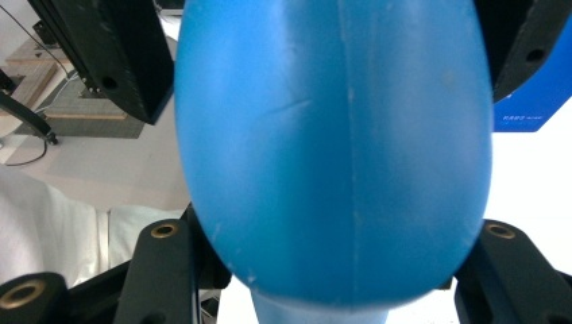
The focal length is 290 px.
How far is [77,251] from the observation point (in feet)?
1.30

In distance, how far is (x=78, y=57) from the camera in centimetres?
132.6

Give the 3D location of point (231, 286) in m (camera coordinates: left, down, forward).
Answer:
(0.052, 0.120, 0.281)

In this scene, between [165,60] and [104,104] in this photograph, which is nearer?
[165,60]

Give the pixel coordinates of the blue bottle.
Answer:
[337,147]

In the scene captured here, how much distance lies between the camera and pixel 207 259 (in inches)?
3.06

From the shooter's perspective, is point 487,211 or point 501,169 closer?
point 487,211

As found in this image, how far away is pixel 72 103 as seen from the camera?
57.74 inches

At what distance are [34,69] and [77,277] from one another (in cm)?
190.6

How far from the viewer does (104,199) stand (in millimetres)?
1144

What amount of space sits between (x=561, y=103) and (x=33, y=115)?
1692 millimetres

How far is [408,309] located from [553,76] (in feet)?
0.95

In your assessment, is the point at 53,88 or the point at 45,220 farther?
the point at 53,88

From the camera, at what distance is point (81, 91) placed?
152.5 centimetres

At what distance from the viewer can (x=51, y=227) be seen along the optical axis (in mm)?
397

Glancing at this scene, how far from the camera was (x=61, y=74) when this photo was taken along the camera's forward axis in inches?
64.73

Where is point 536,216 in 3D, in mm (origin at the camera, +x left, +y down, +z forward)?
(-270, 59, 313)

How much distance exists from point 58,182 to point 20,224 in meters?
1.05
